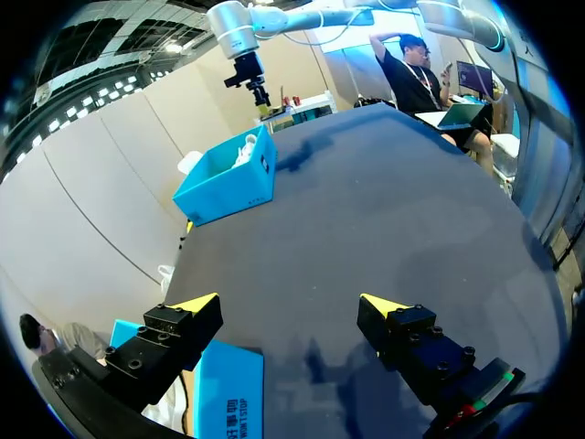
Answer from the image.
- lens-to-surface at column 186, row 99 distance: 191.3 centimeters
- lens-to-surface at column 387, row 163 distance: 48.7 centimeters
- lens-to-surface at column 240, row 325 distance: 32.3 centimeters
- lens-to-surface at column 447, row 286 distance: 22.6 centimeters
- lens-to-surface at column 384, row 269 distance: 30.0 centimeters
